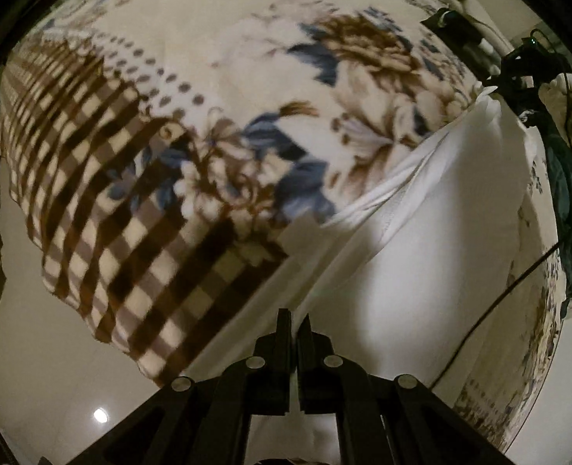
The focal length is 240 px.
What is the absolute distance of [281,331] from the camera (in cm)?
9.1

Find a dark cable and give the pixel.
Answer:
(490, 308)

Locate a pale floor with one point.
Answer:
(36, 361)

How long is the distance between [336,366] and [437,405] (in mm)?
37

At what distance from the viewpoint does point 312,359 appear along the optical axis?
74 millimetres

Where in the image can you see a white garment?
(436, 237)

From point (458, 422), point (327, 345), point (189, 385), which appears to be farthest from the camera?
point (327, 345)

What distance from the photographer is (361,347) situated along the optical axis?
12.7 centimetres

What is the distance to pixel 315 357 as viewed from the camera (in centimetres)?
7.6

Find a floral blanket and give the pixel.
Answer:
(249,85)

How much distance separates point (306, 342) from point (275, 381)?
0.073 ft

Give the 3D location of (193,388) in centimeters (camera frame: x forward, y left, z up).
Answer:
(5.9, 3.0, -4.8)

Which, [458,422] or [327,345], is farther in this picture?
[327,345]

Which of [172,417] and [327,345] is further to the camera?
[327,345]

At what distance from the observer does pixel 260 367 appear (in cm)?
6.9

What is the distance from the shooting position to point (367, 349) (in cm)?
12.8

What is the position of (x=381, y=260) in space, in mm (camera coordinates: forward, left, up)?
(140, -60, -17)

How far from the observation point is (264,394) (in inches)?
2.48

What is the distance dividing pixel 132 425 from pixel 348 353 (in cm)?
11.9

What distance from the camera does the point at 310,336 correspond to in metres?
0.09
